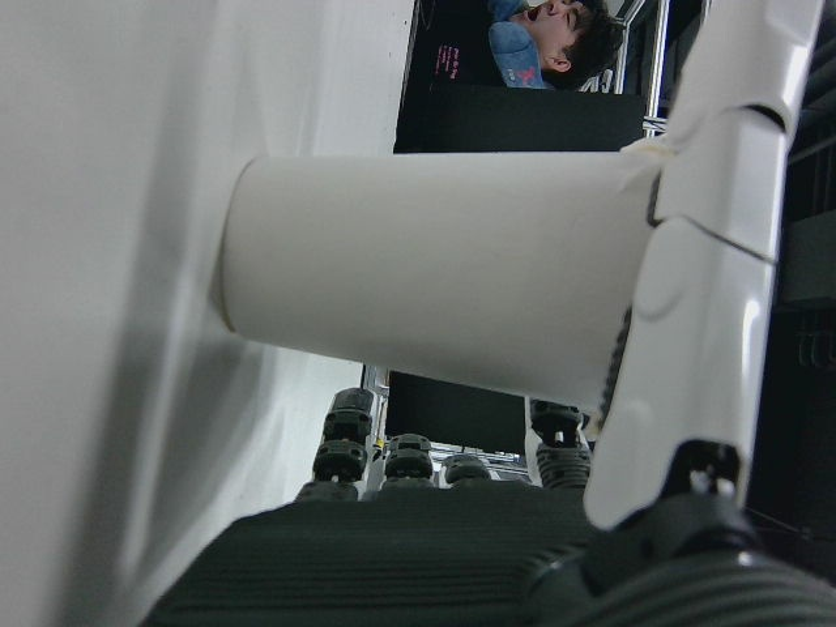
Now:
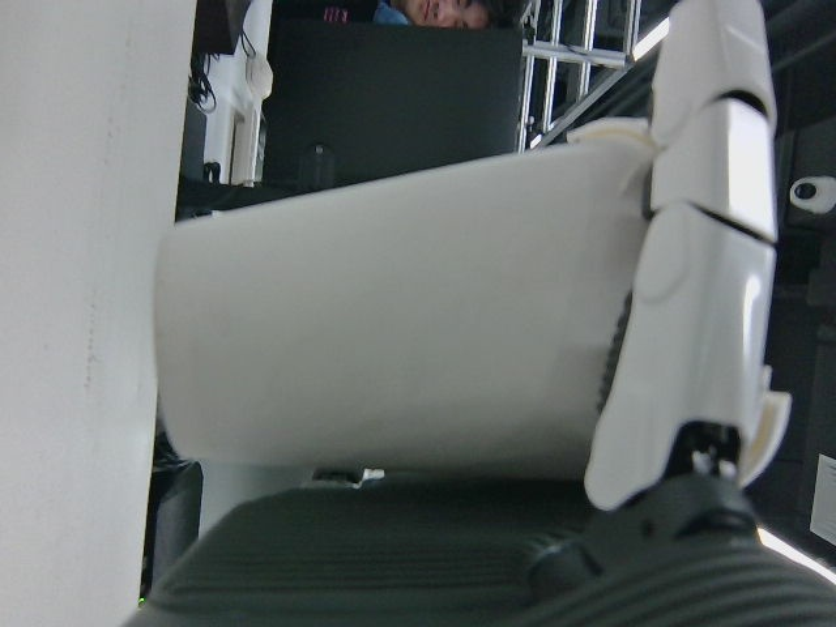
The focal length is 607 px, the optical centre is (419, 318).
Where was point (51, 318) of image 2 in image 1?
hidden
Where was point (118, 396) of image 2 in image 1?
[351, 378]
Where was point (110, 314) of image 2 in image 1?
hidden
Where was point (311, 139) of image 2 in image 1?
hidden
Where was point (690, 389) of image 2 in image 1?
moved
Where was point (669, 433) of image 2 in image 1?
moved
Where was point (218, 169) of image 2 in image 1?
hidden
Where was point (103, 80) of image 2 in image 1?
[381, 122]
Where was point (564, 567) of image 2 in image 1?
on the gripper
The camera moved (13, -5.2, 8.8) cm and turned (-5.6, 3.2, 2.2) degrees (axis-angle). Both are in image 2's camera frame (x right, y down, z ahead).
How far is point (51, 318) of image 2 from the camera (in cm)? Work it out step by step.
In image 1: hidden, so can't triangulate
Estimated depth ≈ 33.9 cm
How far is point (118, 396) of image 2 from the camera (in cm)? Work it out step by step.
In image 1: (351, 378)
Lens distortion: small
Corrected for the turn = (351, 378) rotated by (5.6, -3.2, -2.2) degrees = (318, 322)
Shift in x = 318 - 118 = 200 px
Pixels from centre = 318 - 419 = -101 px
Depth = (focal length × move right - pixels from centre × move ahead) / shift = (607 × 13 - (-101) × 8.8) / 200 = (7891 - (-888.8)) / 200 = 8779.8 / 200 = 43.9 cm
